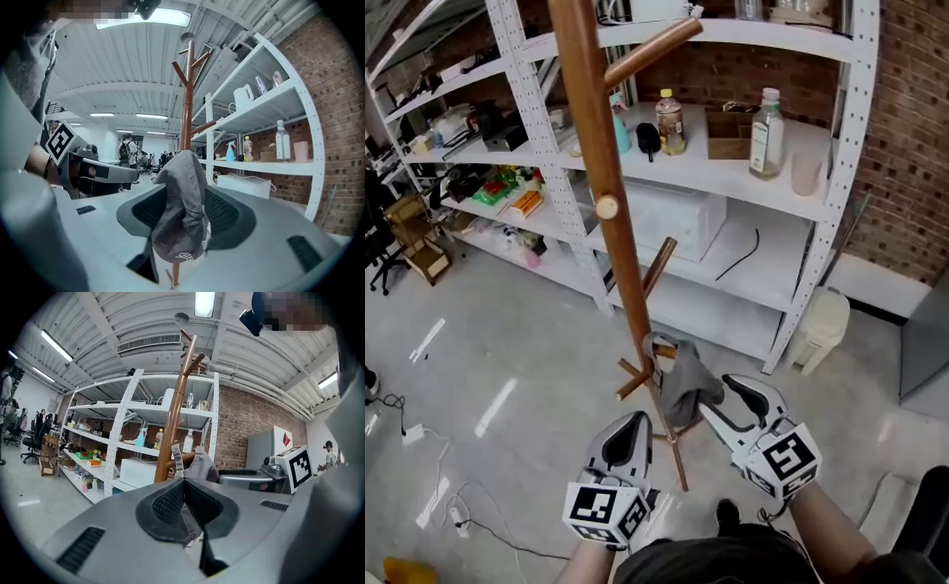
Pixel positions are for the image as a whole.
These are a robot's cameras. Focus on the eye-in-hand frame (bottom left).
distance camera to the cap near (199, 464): 17 centimeters
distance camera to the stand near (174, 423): 22 centimeters
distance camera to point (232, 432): 136 centimeters
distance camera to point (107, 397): 142 centimeters
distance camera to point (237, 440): 134 centimeters
